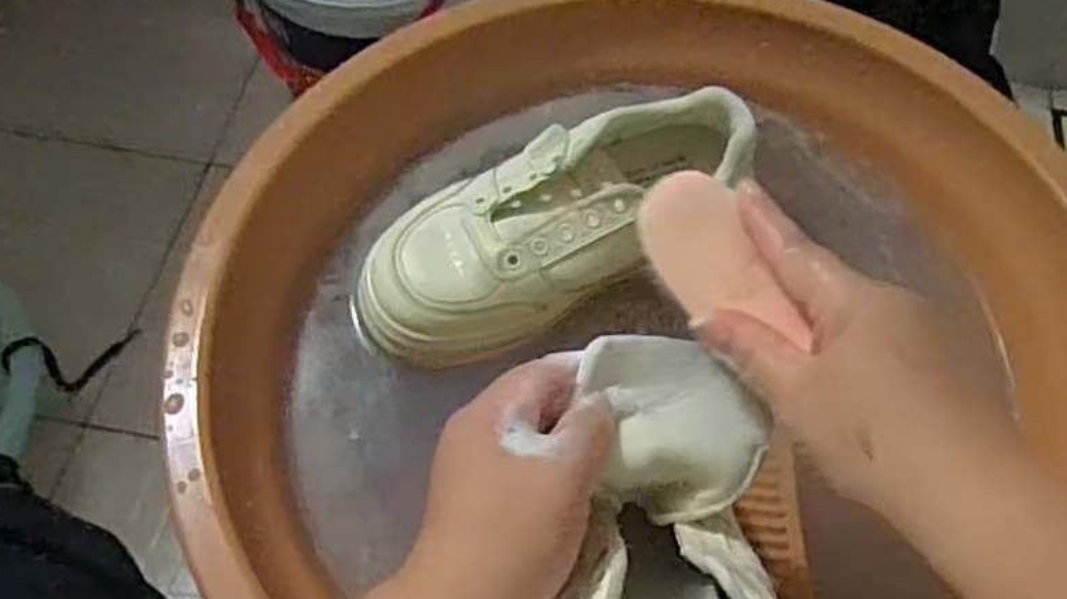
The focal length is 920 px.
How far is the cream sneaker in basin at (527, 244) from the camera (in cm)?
51.8
